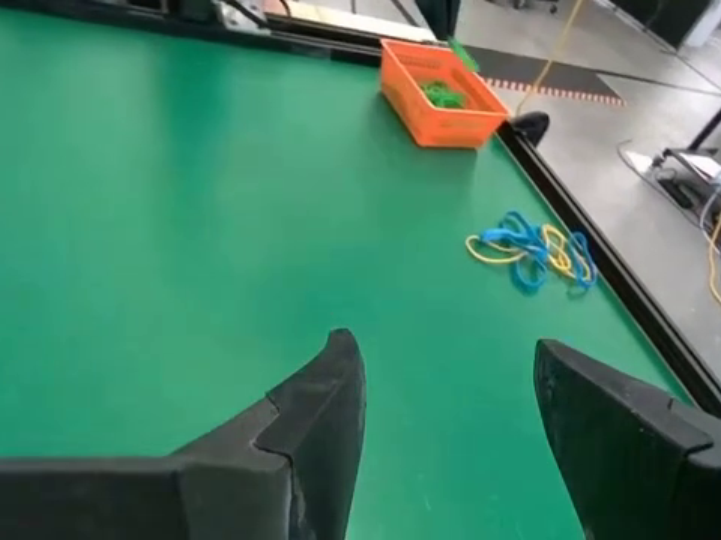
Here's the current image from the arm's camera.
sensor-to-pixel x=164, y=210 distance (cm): 38.8
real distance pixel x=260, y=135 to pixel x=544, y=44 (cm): 386.9
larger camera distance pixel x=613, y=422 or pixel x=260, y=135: pixel x=260, y=135
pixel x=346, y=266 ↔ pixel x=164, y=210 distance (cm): 14.4
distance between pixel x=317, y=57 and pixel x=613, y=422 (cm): 64.2
